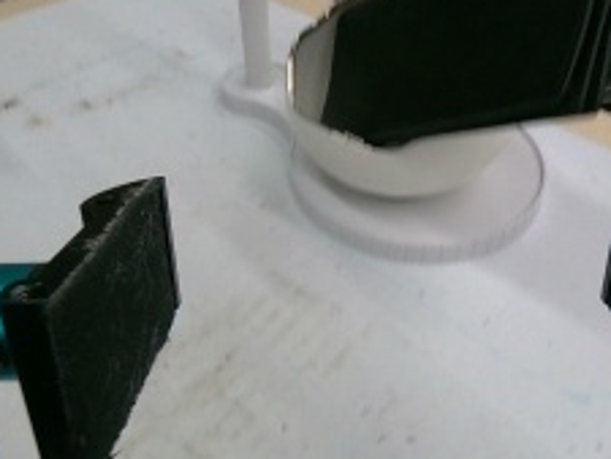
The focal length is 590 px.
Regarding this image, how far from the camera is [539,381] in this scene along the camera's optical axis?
27.7cm

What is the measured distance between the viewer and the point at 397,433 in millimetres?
262

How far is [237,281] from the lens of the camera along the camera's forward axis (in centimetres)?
33.0

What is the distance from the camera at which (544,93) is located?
0.208 metres

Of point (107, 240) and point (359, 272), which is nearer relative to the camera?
point (107, 240)

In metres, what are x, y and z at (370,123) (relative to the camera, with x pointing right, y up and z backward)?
(0.034, 0.055, -0.307)

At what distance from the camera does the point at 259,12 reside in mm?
413

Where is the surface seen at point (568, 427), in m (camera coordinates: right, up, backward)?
(0.120, -0.090, -0.259)

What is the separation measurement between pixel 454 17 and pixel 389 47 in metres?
0.048

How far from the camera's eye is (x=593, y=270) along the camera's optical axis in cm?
32.6

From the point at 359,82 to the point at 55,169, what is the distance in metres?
0.218

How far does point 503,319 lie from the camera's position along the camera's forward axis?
0.997 ft

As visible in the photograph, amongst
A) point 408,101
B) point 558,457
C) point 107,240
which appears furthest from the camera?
point 408,101

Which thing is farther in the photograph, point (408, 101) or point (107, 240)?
point (408, 101)

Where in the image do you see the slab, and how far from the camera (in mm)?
(482, 28), 246 mm

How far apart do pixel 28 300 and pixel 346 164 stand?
0.858ft

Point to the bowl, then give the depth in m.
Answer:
(400, 169), 0.309 m

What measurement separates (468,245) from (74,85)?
340mm

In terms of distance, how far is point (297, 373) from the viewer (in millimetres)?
287
